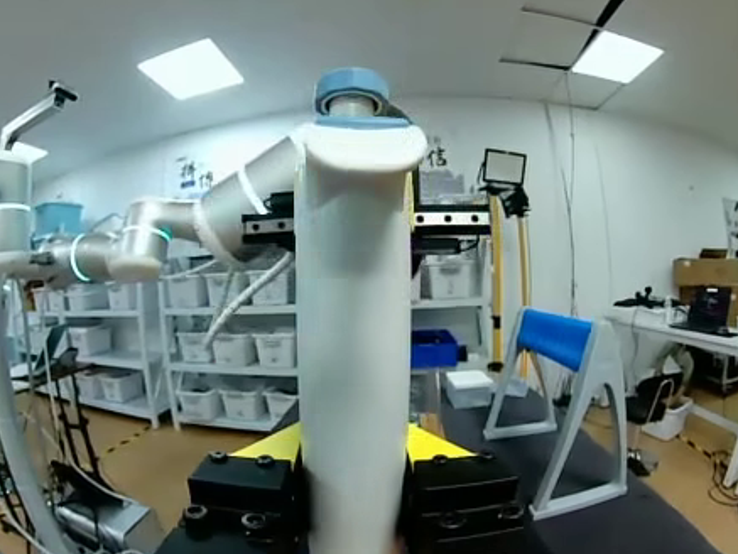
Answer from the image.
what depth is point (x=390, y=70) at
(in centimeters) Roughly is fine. 234 cm
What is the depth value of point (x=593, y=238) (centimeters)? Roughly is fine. 261 cm
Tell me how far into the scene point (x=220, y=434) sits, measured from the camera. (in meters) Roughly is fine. 2.29 m
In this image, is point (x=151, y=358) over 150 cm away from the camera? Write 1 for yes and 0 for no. 1
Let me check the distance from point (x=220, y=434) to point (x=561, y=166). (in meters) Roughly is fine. 3.49 m
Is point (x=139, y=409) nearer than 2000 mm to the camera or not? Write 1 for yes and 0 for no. 0
